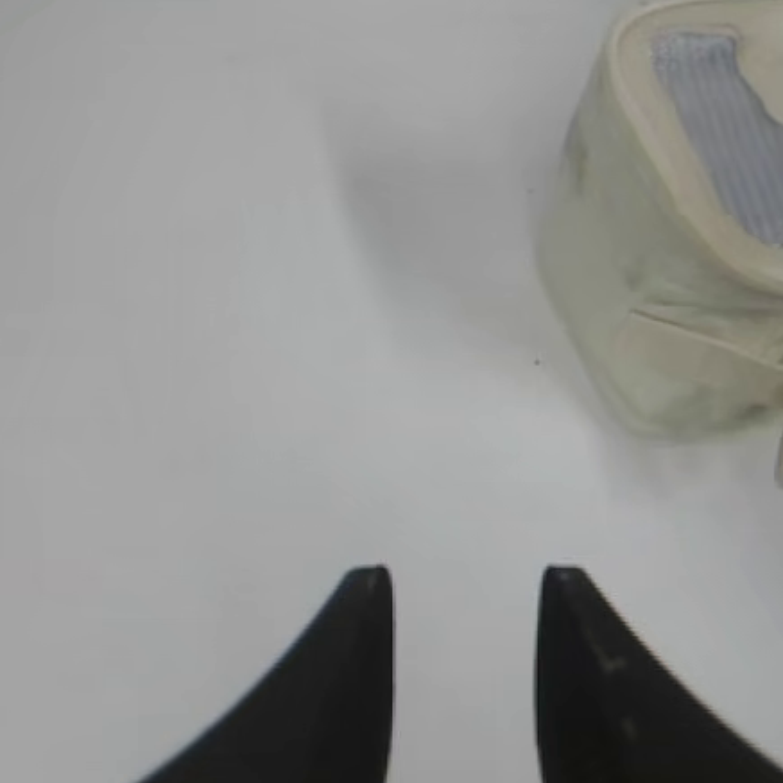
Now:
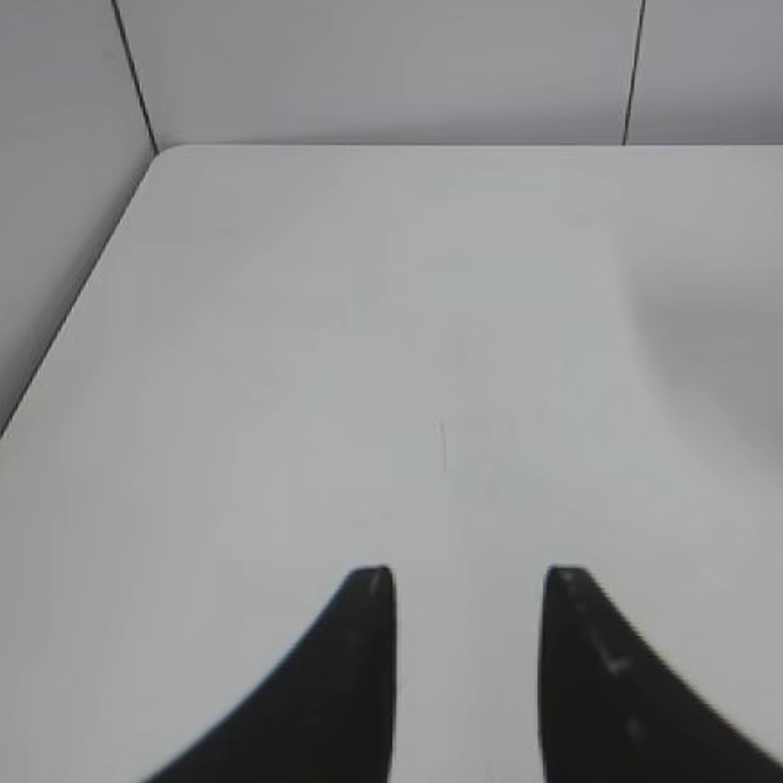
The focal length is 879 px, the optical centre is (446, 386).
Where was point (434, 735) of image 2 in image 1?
out of view
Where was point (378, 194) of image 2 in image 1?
out of view
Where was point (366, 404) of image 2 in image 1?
[22, 368]
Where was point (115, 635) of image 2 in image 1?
out of view
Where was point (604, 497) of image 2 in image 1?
[326, 443]
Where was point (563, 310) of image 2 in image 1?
[252, 197]
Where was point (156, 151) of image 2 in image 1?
out of view
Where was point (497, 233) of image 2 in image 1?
[155, 89]
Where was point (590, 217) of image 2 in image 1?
[269, 54]
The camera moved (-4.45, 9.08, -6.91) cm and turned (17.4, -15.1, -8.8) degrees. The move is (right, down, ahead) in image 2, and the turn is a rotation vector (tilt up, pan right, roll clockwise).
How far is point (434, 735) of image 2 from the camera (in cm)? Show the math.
Same point in image 1: out of view, so can't triangulate
Estimated depth ≈ 36.6 cm
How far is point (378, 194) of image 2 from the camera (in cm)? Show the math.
Same point in image 1: out of view, so can't triangulate
Estimated depth ≈ 67.0 cm
